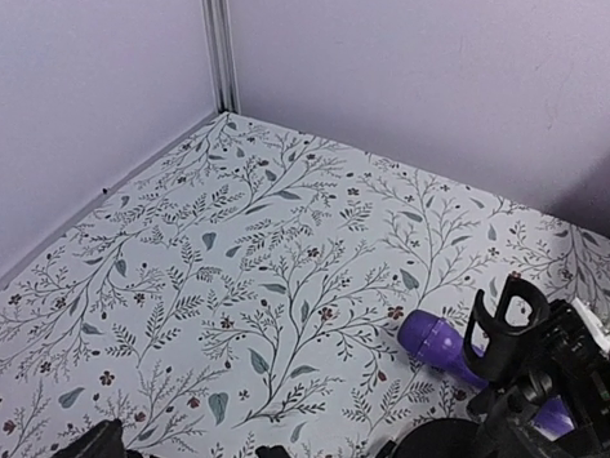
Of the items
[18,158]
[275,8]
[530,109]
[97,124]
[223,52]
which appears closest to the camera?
[18,158]

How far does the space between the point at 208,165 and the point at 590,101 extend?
0.567 meters

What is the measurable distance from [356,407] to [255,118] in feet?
1.997

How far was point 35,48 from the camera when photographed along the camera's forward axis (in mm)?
456

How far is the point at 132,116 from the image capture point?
0.649 meters

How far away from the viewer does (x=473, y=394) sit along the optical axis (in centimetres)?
38.6

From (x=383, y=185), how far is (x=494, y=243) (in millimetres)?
179

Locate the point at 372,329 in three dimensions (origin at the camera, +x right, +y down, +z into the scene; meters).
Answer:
(0.070, 0.105, 0.447)

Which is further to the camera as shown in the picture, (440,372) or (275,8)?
(275,8)

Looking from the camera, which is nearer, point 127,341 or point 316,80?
point 127,341

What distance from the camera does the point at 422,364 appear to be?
414 mm

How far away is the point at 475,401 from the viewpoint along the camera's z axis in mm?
308

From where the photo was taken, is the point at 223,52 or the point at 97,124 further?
the point at 223,52

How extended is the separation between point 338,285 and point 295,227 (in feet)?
0.353

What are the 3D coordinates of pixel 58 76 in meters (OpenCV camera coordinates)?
(-0.332, -0.205, 0.506)

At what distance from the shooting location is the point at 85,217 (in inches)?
23.17

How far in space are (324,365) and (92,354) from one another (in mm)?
250

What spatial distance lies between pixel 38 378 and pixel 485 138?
67.2 centimetres

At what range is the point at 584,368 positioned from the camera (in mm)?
197

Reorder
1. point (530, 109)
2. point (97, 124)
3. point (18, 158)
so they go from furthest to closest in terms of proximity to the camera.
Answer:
point (97, 124) > point (530, 109) > point (18, 158)

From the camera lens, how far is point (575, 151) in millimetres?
543

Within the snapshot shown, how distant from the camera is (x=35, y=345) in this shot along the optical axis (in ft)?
1.416

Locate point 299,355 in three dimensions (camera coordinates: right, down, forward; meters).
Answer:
(-0.005, 0.126, 0.428)
